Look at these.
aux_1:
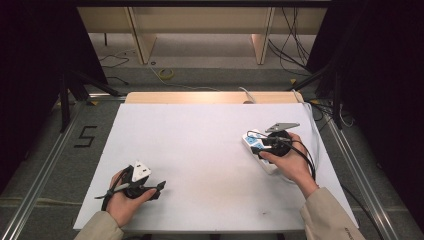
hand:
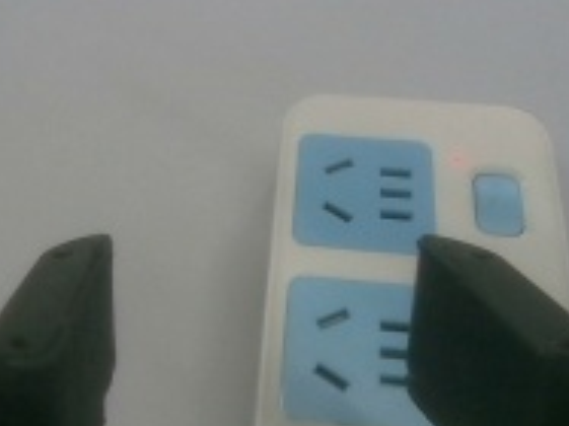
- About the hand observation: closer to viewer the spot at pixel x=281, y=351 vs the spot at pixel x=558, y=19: spot at pixel x=281, y=351
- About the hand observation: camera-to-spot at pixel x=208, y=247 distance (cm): 19.1
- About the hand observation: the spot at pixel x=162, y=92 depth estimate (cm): 22.0
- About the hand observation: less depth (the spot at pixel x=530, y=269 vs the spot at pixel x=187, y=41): spot at pixel x=530, y=269
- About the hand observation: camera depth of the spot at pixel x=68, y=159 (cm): 20.3
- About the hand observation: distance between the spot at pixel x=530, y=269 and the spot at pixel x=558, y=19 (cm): 12.5
